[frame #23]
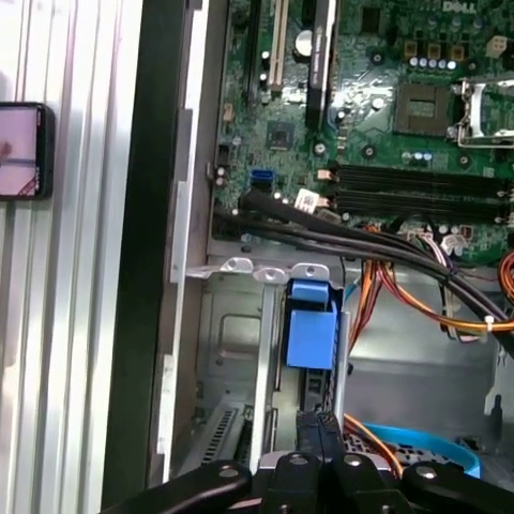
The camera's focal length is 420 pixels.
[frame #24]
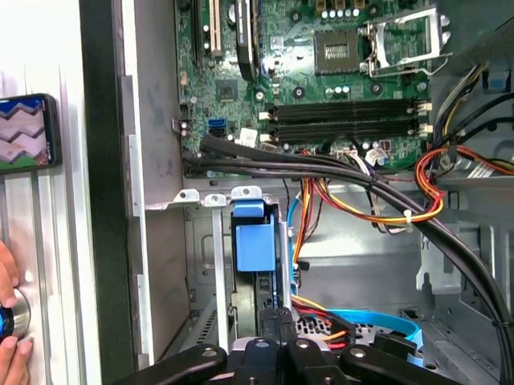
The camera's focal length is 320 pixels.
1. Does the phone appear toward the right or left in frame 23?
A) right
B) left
B
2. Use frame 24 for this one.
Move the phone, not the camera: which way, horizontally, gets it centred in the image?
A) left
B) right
B
